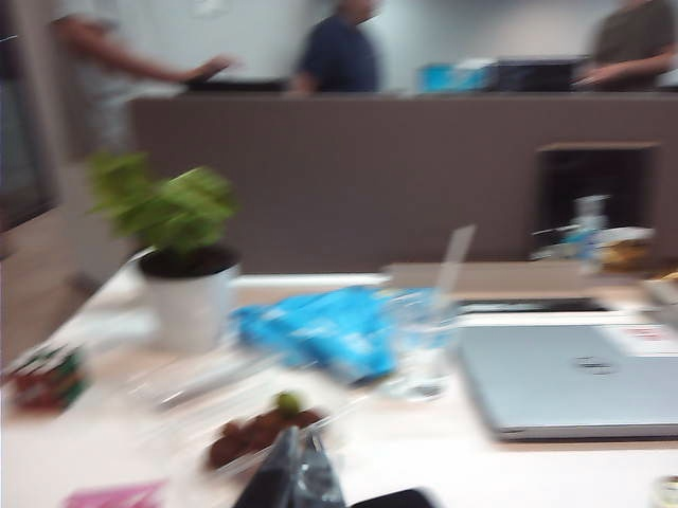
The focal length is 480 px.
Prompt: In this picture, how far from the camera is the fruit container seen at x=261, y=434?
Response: 0.470 m

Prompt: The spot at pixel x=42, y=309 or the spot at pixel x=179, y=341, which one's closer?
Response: the spot at pixel x=179, y=341

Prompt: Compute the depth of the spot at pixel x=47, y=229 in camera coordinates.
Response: 3.559 m

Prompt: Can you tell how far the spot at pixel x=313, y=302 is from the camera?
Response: 0.744 m

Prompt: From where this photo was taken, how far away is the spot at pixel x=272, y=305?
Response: 0.812 m

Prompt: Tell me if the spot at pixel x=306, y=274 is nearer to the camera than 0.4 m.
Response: no

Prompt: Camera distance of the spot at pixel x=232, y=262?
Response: 0.657 m

